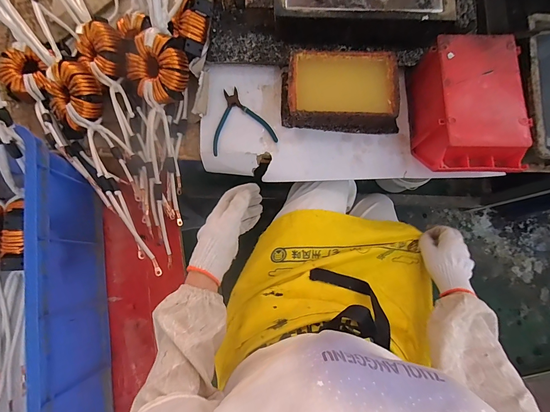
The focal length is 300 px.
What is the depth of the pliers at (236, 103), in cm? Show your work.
Edges: (223, 90), (277, 142)
Actual size across the view ≈ 15.2 cm
Size in the image = √((277 - 223)² + (142 - 90)²) = 75 px
Distance from the camera = focal length × actual size / size in the image = 300 × 15.2 / 75 = 60.8 cm
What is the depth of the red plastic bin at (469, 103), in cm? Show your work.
Edges: (467, 34), (467, 171)
Actual size across the view ≈ 25.1 cm
Size in the image = 171 - 34 = 137 px
Distance from the camera = focal length × actual size / size in the image = 300 × 25.1 / 137 = 55.0 cm
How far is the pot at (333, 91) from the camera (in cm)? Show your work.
Edges: (281, 91), (399, 91)
Actual size across the view ≈ 23.1 cm
Size in the image = 399 - 281 = 118 px
Distance from the camera = focal length × actual size / size in the image = 300 × 23.1 / 118 = 58.7 cm
